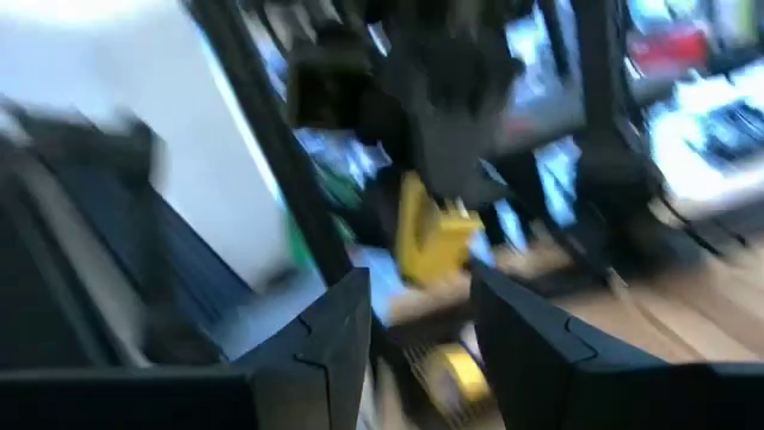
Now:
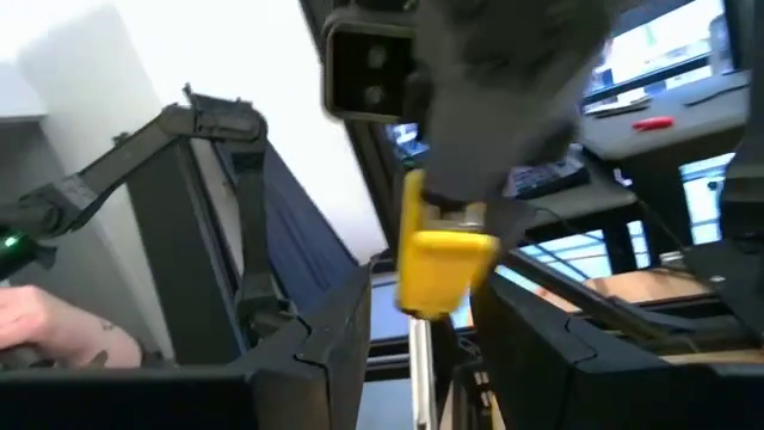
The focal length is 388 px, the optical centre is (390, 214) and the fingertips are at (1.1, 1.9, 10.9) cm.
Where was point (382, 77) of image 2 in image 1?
[330, 100]
